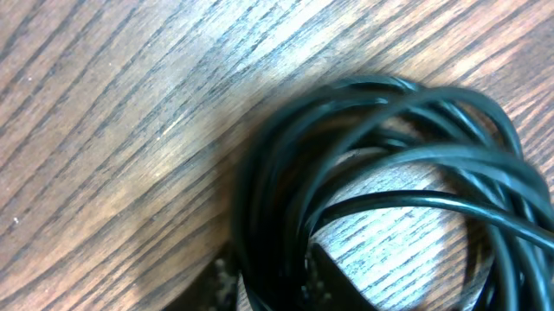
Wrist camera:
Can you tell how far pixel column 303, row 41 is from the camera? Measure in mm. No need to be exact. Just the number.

89

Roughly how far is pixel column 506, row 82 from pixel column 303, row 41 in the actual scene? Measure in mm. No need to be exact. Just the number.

68

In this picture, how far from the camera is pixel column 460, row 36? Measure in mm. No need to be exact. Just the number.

89

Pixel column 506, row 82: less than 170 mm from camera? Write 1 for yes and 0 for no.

1

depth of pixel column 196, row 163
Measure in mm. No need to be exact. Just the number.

96

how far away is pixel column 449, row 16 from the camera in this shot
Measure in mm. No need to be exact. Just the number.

88

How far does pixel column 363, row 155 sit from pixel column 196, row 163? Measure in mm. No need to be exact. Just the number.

56

